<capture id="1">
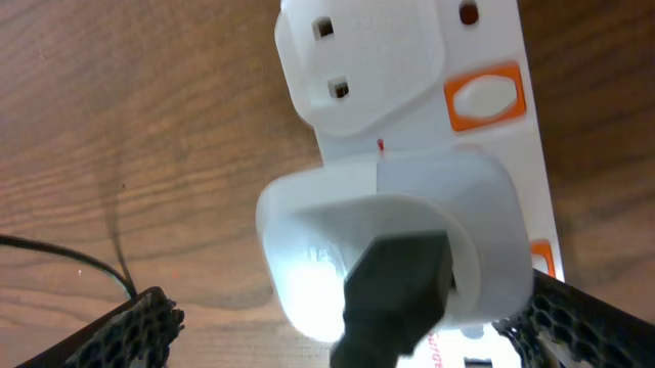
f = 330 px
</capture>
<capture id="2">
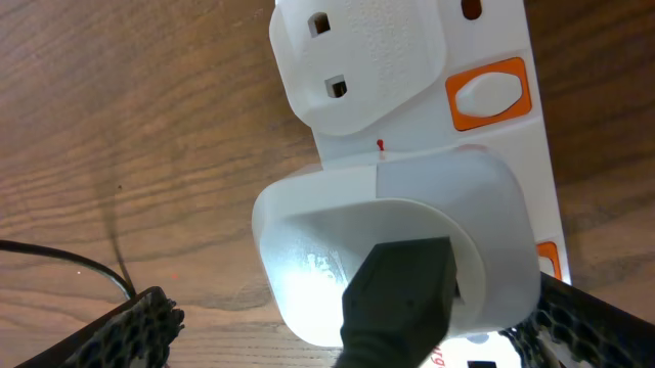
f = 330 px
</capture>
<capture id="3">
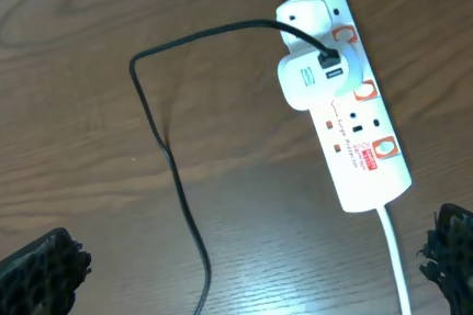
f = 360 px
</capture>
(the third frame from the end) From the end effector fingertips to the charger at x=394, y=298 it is 5.1 cm.
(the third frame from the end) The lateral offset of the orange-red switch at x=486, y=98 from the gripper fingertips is 4.5 cm right.
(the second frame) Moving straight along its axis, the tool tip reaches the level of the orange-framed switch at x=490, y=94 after 1.9 cm.
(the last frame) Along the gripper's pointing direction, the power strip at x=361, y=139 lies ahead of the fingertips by 20.7 cm.
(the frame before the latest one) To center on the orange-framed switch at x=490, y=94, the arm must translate right.
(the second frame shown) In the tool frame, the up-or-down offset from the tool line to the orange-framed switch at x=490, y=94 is 5.6 cm up.
